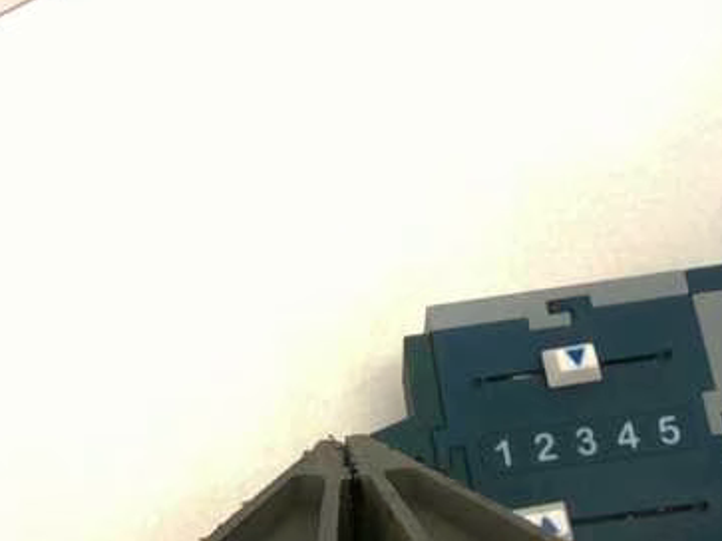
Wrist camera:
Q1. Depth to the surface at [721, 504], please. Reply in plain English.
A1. 31.2 centimeters, roughly.

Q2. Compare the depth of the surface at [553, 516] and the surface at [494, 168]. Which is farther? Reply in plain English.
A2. The surface at [494, 168] is further.

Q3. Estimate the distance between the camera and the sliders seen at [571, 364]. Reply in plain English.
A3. About 32.6 centimeters.

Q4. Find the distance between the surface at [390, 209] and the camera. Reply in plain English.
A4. It's roughly 45.1 centimeters from the lens.

